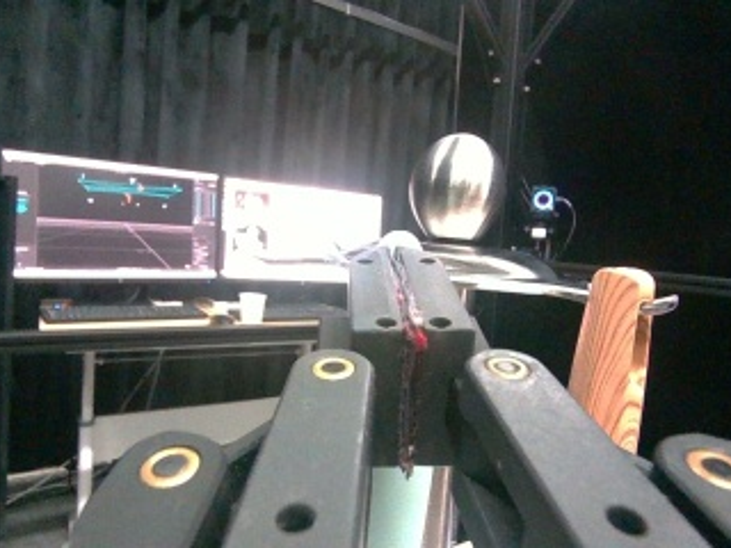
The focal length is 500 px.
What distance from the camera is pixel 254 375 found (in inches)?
80.70

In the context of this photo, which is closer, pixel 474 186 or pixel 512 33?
pixel 474 186

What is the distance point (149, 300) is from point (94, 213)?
315 millimetres

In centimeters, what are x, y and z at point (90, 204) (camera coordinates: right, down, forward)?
(-79.0, -20.0, 138.5)

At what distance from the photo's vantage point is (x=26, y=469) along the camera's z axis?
5.785 feet

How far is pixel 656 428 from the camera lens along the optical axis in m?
1.21

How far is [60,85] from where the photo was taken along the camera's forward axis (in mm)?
1664

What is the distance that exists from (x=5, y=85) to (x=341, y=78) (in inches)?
50.04

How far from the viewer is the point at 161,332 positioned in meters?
1.04

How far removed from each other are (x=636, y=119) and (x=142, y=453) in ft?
4.73

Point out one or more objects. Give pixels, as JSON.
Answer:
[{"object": "wooden handle", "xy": [613, 343]}]

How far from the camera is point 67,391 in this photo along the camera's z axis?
1.81 metres

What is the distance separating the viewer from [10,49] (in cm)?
157.9

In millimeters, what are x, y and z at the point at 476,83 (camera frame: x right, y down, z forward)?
(333, -576, 1510)

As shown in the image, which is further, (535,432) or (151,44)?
(151,44)

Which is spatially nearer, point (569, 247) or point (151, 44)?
point (569, 247)

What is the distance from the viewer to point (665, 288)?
117.7 centimetres

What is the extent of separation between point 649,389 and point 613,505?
1369mm
